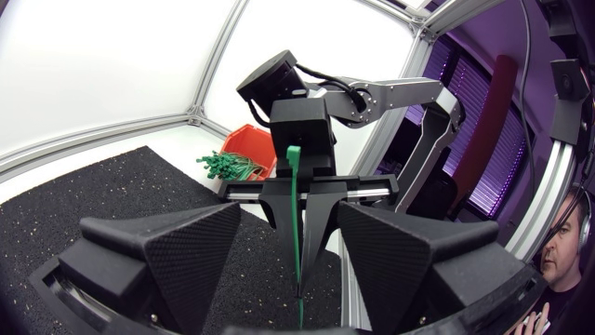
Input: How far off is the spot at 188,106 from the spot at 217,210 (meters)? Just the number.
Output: 0.866
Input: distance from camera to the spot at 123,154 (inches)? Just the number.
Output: 16.1
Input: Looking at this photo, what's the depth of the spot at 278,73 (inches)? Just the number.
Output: 7.6
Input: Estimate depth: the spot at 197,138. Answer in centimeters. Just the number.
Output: 73.9
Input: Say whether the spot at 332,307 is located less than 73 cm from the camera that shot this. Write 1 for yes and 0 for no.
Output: 1
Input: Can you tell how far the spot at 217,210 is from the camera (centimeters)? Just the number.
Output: 7.9
